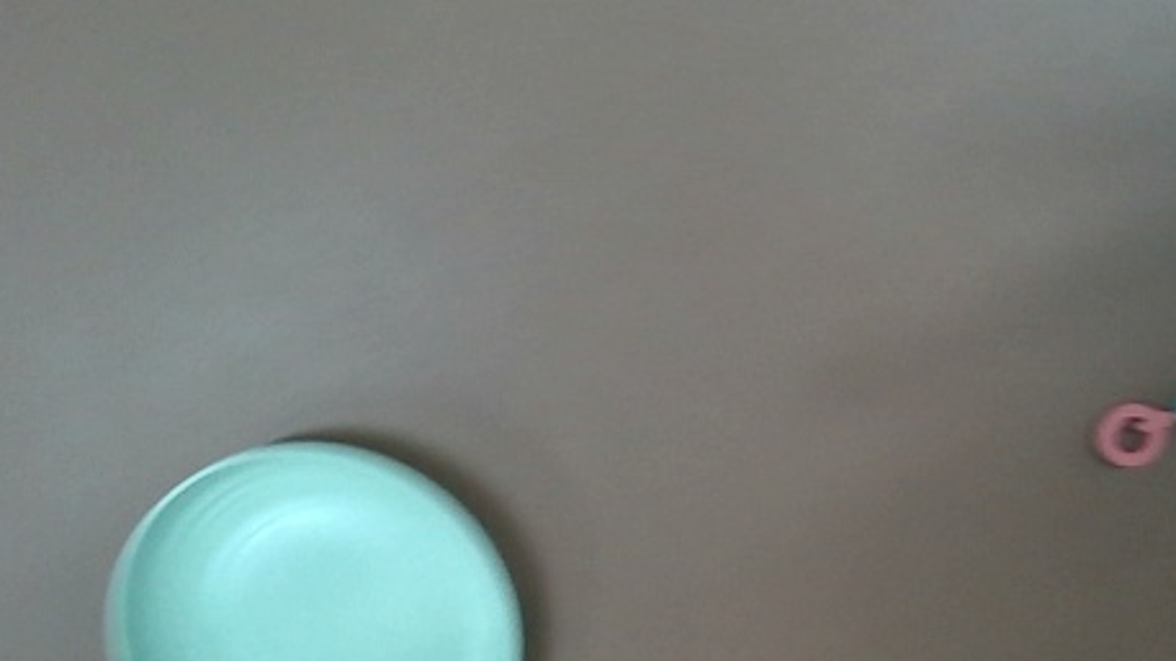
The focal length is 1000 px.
Hit the red round lower-case letter from its left side, as seen in the image: would it move toward the picture's middle?
Answer:
no
Which thirds line could the red round lower-case letter reach without crossing the centre of the frame: right or left?
Answer:
right
